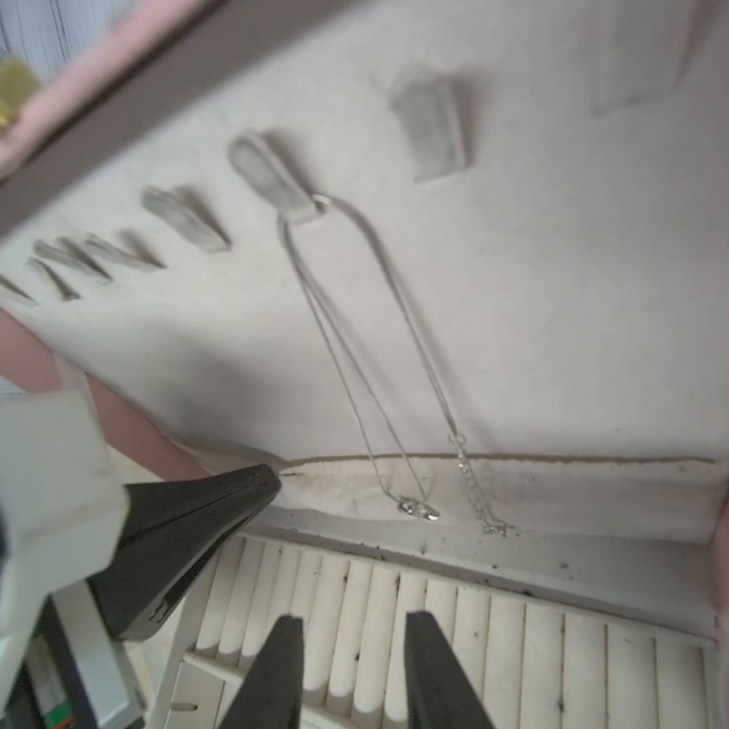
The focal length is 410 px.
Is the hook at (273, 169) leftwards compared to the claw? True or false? True.
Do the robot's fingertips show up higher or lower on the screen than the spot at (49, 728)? The robot's fingertips are higher in the photo.
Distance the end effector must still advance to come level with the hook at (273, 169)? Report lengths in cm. 1.6 centimetres or so.
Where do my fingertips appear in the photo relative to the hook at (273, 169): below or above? In the photo, the fingertips are below the hook at (273, 169).
